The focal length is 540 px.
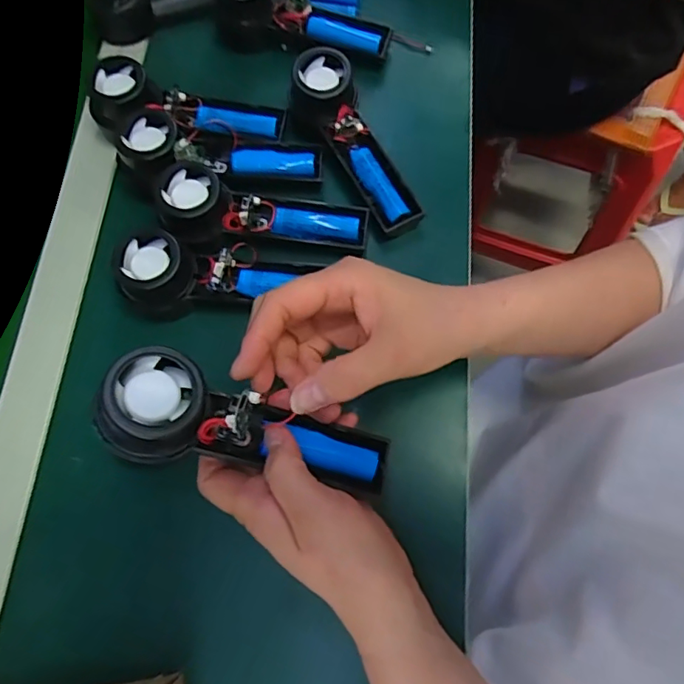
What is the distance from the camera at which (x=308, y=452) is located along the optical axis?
0.999 feet

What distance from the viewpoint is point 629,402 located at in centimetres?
28.9

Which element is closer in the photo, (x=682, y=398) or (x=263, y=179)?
(x=682, y=398)

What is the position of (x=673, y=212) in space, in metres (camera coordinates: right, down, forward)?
(0.741, -0.290, 1.211)

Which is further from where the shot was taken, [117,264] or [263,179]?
[263,179]

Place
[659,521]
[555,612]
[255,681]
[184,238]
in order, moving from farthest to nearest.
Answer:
[184,238], [255,681], [555,612], [659,521]

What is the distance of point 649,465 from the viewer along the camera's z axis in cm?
26.1

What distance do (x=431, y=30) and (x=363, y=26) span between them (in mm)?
70

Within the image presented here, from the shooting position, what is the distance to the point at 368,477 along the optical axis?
310 millimetres

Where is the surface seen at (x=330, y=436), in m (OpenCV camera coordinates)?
(-0.007, 0.054, 0.310)

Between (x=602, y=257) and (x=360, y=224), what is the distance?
17.4cm

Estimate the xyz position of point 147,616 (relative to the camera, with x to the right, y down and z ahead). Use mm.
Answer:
(-133, 187, 369)

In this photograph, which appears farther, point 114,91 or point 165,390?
point 114,91

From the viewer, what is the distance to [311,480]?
0.27 m

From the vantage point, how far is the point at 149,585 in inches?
14.87

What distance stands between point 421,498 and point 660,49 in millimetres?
598

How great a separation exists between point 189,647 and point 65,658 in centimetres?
7.6

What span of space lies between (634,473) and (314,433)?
166mm

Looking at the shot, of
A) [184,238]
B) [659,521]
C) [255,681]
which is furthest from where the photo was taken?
[184,238]

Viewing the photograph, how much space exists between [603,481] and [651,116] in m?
0.69

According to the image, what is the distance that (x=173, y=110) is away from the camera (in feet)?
1.47

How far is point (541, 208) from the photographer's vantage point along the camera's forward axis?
126.1 centimetres

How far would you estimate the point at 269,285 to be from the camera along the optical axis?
0.40 m
